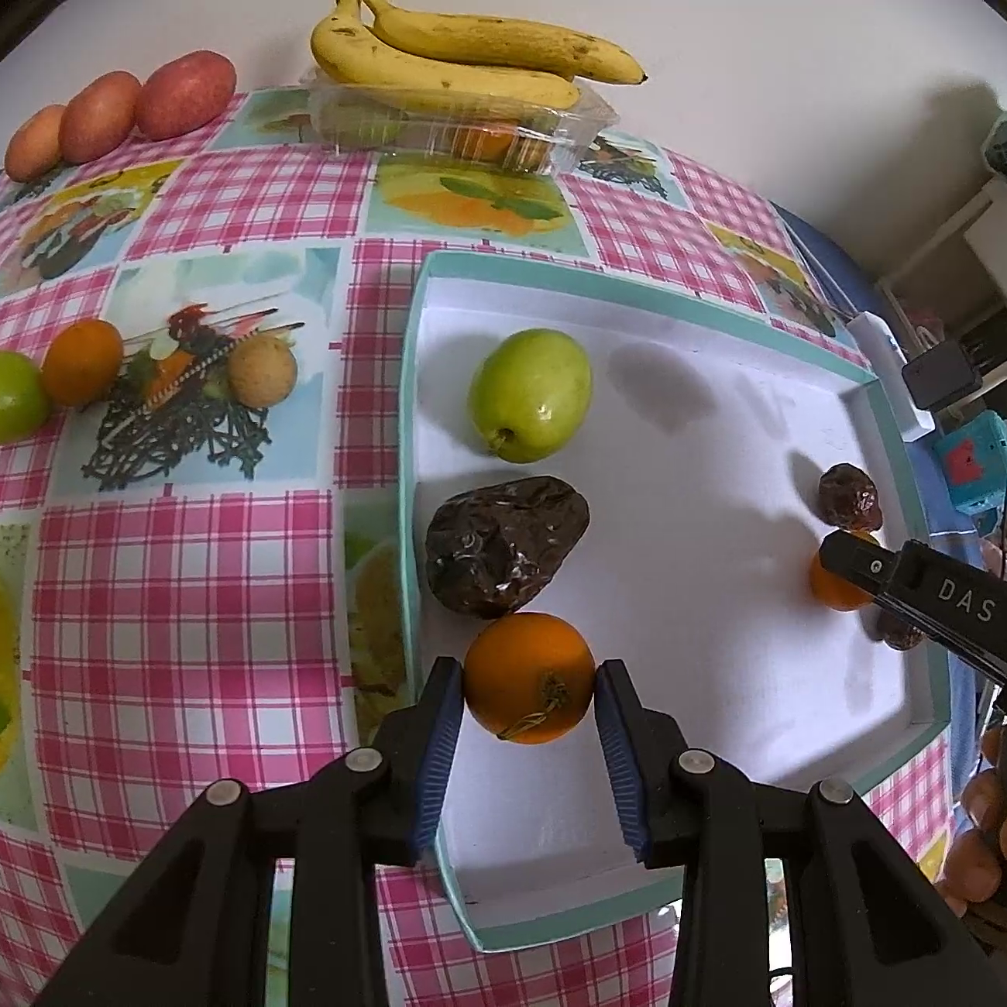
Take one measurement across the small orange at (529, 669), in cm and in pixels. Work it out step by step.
Actual size ~ 3.4 cm
Edge pixels: (529, 613), (529, 744)
Size in pixels = 744 - 613 = 131 px
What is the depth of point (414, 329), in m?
0.14
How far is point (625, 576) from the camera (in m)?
0.17
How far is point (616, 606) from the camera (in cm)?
16.4
